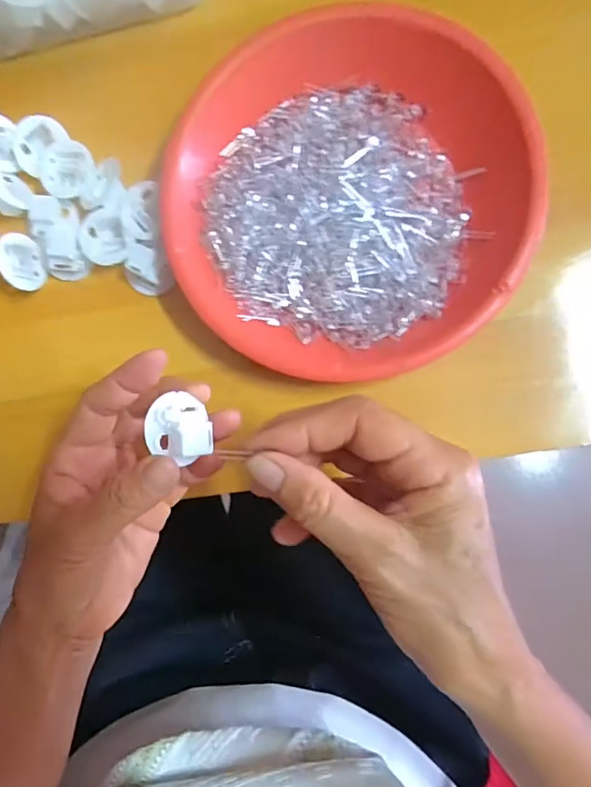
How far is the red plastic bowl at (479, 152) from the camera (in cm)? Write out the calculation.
Opposite edges: (160, 193), (549, 193)
Real span ~ 20.9 cm
Apparent span = 549 - 160 = 389 px
Focal length ~ 520 px
Depth = focal length * real span / apparent span = 520 * 20.9 / 389 = 27.9 cm
